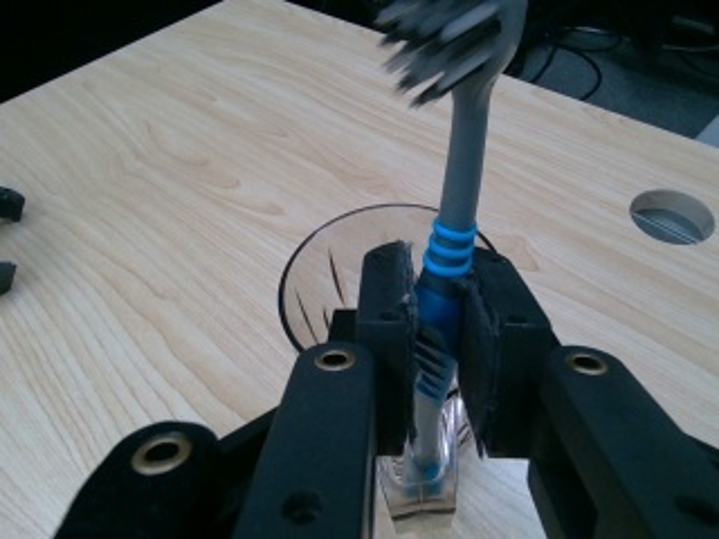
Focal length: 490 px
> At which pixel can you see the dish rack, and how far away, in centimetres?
Dish rack not visible.
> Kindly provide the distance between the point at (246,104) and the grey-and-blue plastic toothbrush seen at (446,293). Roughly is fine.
40 centimeters.
